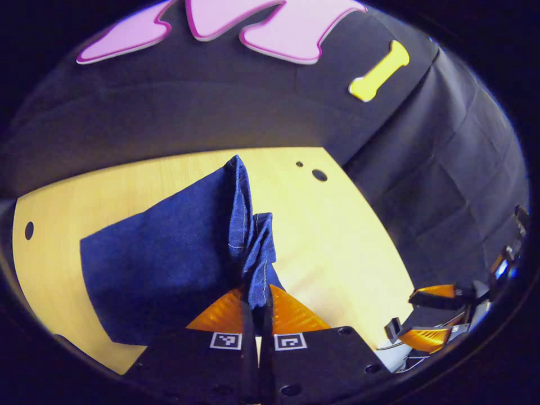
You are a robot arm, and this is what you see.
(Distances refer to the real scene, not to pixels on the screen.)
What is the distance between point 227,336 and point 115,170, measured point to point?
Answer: 17 inches
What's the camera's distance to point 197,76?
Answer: 7 inches
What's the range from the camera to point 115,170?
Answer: 12 inches
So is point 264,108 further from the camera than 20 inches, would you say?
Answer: no
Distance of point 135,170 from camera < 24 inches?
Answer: yes
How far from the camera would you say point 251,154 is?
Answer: 17 inches
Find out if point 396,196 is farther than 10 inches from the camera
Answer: yes
